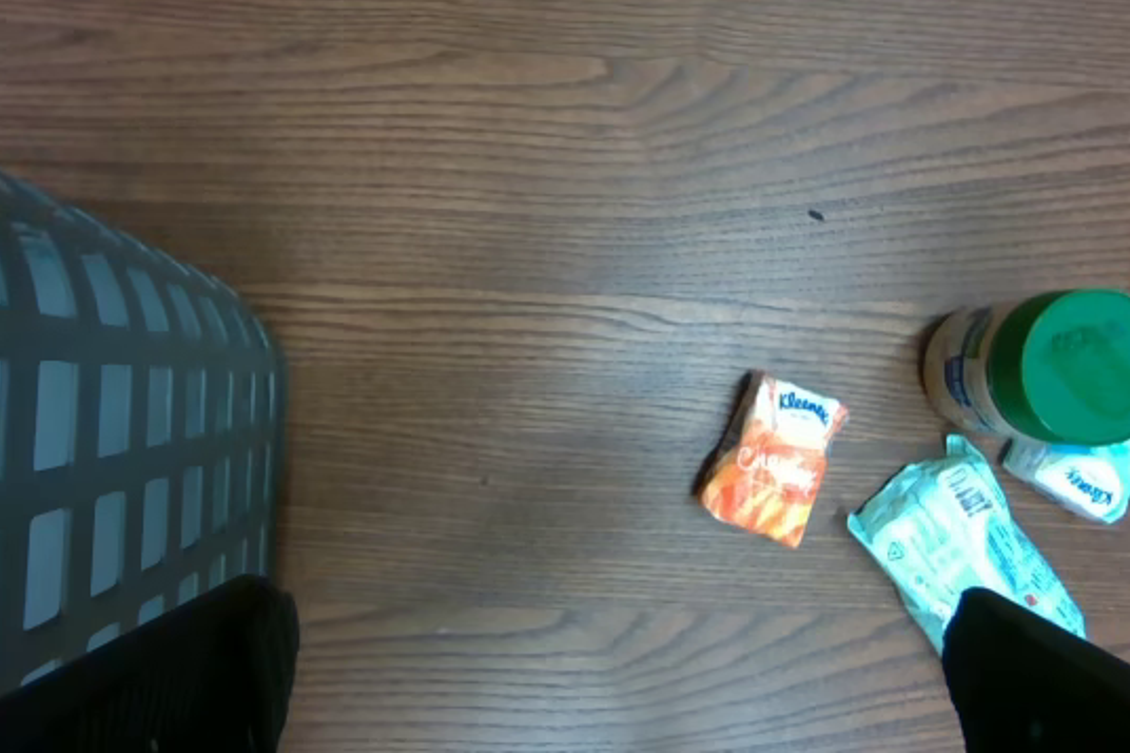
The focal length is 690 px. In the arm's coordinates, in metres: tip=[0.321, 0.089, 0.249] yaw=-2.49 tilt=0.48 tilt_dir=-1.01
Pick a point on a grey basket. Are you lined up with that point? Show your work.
Grey basket: at (114, 363)
Where the gripper would land: (588, 449)
Offset right in the image ≈ -0.136 m
Offset up in the image ≈ 0.037 m
Image right, in the arm's axes = (cos(yaw), sin(yaw)) = (cos(-2.49), sin(-2.49)) = (-0.795, -0.606)
Image up, in the arm's axes = (-sin(yaw), cos(yaw)) = (0.606, -0.795)
Move = offset right · image right + offset up · image up = -0.136 · (-0.795, -0.606) + 0.037 · (0.606, -0.795) = (0.131, 0.053) m
Target = tip + move = (0.321, 0.089) + (0.131, 0.053) = (0.452, 0.142) m
Distance to move = √(0.131² + 0.053²) = 0.141 m
Lined up (within 0.02 m)? 0.141 ≥ 0.02, so no
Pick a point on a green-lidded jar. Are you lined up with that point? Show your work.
Green-lidded jar: at (1050, 363)
Where the gripper would land: (588, 449)
Offset right in the image ≈ 0.188 m
Offset up in the image ≈ 0.043 m
Image right, in the arm's axes = (cos(yaw), sin(yaw)) = (cos(-2.49), sin(-2.49)) = (-0.795, -0.606)
Image up, in the arm's axes = (-sin(yaw), cos(yaw)) = (0.606, -0.795)
Move = offset right · image right + offset up · image up = 0.188 · (-0.795, -0.606) + 0.043 · (0.606, -0.795) = (-0.123, -0.148) m
Target = tip + move = (0.321, 0.089) + (-0.123, -0.148) = (0.198, -0.059) m
Distance to move = √((-0.123)² + (-0.148)²) = 0.192 m
Lined up (within 0.02 m)? 0.192 ≥ 0.02, so no
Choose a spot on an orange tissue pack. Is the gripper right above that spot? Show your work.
Orange tissue pack: at (770, 460)
Where the gripper would land: (588, 449)
Offset right in the image ≈ 0.087 m
Offset up in the image ≈ -0.002 m
Image right, in the arm's axes = (cos(yaw), sin(yaw)) = (cos(-2.49), sin(-2.49)) = (-0.795, -0.606)
Image up, in the arm's axes = (-sin(yaw), cos(yaw)) = (0.606, -0.795)
Move = offset right · image right + offset up · image up = 0.087 · (-0.795, -0.606) + (-0.002) · (0.606, -0.795) = (-0.070, -0.051) m
Target = tip + move = (0.321, 0.089) + (-0.070, -0.051) = (0.251, 0.038) m
Distance to move = √((-0.070)² + (-0.051)²) = 0.087 m
Lined up (within 0.02 m)? 0.087 ≥ 0.02, so no
